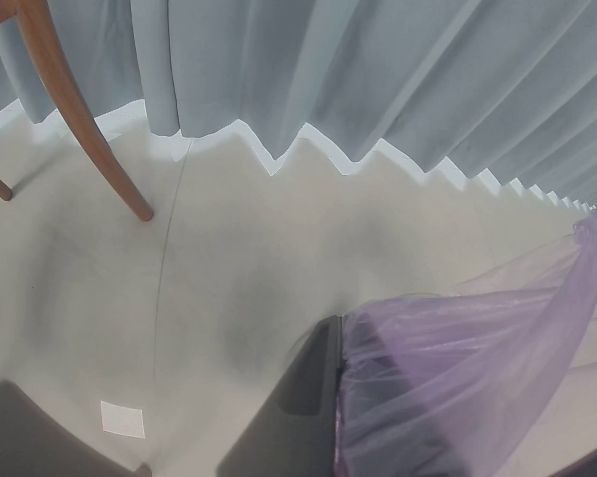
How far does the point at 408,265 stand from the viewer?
1.651 ft

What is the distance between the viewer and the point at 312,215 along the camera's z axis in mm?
493

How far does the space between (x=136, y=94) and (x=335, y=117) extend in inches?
17.08

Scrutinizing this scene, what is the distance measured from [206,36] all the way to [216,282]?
1.244ft

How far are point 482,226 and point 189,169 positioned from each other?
78.4cm

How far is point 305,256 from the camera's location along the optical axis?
46.2cm

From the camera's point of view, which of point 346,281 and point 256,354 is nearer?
point 256,354

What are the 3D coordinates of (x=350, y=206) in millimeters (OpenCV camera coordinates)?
(112, -68, 521)

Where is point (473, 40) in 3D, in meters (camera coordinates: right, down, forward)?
(0.318, -0.358, 0.281)

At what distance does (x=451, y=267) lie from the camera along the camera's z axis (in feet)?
1.728

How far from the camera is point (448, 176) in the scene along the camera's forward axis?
0.633 m

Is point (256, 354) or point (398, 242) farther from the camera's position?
point (398, 242)

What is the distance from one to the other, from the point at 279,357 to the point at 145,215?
0.319m

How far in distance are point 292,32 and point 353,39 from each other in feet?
0.453

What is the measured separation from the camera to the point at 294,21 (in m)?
0.244

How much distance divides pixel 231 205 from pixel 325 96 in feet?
0.966

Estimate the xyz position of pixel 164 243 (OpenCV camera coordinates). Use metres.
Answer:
(-0.231, 0.014, 0.407)

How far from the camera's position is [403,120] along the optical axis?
0.505 m

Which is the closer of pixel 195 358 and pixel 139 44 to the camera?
pixel 139 44

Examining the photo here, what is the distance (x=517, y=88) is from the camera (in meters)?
0.349

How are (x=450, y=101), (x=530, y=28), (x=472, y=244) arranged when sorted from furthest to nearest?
(x=472, y=244), (x=450, y=101), (x=530, y=28)

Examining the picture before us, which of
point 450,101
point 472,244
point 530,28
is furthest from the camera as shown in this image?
point 472,244

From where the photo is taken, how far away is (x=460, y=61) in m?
0.326
